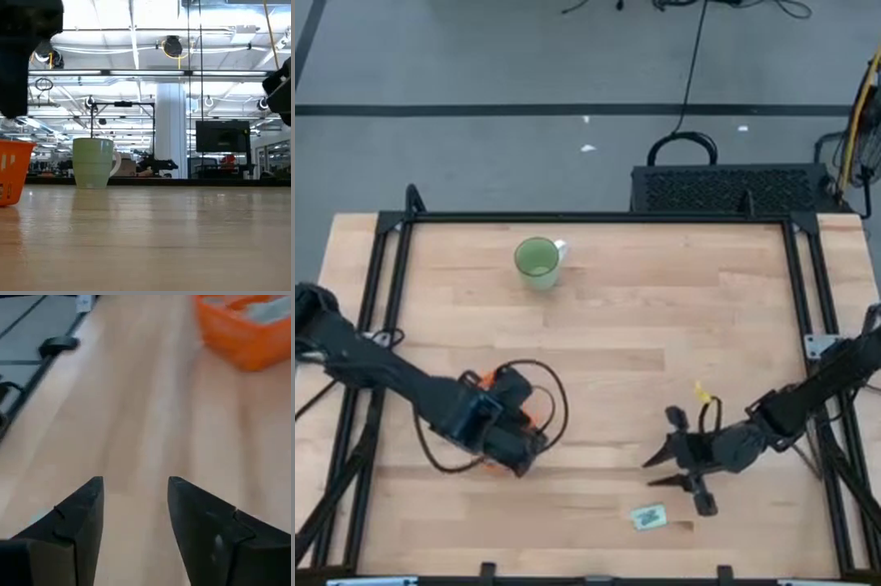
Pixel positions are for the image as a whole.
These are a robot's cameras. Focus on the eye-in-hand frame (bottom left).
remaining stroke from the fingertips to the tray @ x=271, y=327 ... 160 millimeters.
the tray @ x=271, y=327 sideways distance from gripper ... 134 millimeters right.
